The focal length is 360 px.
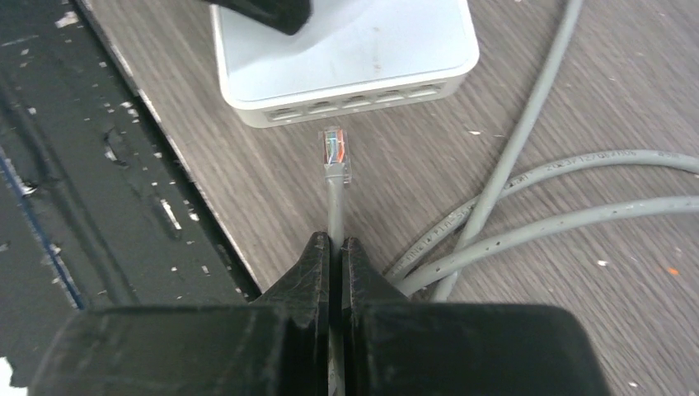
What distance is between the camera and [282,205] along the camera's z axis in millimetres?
155

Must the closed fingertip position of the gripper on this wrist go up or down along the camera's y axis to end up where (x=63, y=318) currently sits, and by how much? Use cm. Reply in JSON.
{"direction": "down", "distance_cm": 3.0}

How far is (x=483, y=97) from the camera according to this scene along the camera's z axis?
0.162 m

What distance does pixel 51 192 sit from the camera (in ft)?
0.505

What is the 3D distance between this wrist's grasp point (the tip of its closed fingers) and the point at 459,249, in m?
0.052

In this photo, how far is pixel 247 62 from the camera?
140 millimetres

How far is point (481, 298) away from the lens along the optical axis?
14.9 cm

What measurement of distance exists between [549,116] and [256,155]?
0.436ft

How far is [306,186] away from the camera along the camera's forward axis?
0.511 feet

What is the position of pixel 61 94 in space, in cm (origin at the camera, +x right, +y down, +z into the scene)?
(-12.9, -4.9, 16.1)

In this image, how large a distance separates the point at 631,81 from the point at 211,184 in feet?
0.645

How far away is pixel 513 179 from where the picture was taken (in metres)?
0.156

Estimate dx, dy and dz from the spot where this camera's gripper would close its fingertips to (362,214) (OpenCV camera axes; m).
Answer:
(0.010, -0.013, 0.005)

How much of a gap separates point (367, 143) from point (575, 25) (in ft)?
0.377

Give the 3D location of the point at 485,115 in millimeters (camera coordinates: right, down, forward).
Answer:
(63, -39, 160)

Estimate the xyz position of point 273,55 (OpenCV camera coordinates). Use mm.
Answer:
(-28, -58, 140)

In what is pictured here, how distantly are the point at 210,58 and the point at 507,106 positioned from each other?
0.453 ft

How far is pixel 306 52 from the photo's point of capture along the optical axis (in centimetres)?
14.0

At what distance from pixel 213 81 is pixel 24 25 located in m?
0.094

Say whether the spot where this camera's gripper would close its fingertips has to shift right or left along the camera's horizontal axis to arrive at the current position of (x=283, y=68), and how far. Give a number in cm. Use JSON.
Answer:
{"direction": "left", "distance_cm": 2.1}

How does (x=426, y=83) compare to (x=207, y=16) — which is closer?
(x=426, y=83)

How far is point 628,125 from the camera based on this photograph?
0.523ft

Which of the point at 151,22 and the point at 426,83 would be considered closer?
the point at 426,83

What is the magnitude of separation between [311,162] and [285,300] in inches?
3.40
